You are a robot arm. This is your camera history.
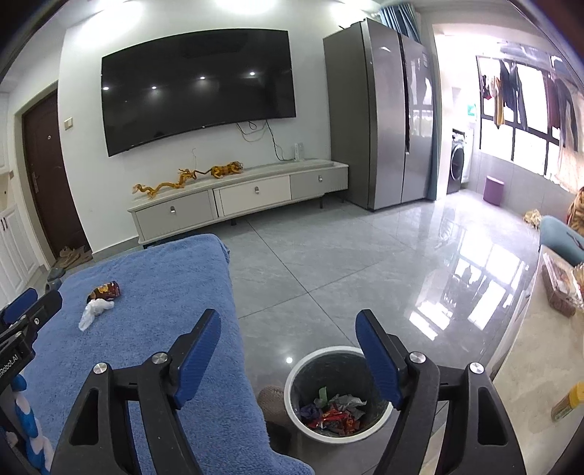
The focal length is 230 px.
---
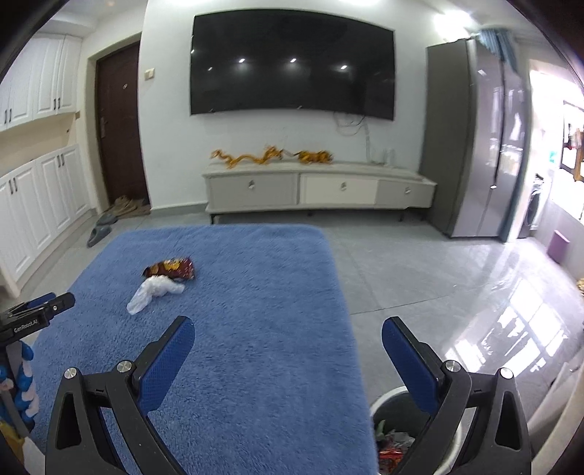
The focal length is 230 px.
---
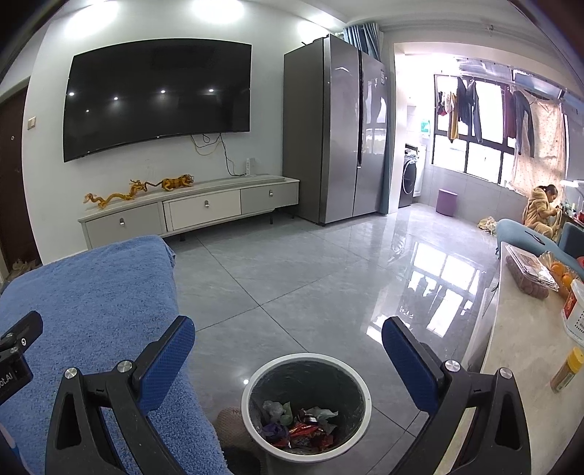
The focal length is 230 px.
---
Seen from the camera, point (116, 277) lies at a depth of 0.34 m.
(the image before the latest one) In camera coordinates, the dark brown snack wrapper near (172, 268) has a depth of 0.36 m.
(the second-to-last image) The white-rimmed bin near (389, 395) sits 0.37 m from the camera.
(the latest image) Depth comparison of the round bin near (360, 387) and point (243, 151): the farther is point (243, 151).
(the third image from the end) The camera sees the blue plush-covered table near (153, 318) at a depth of 0.36 m.
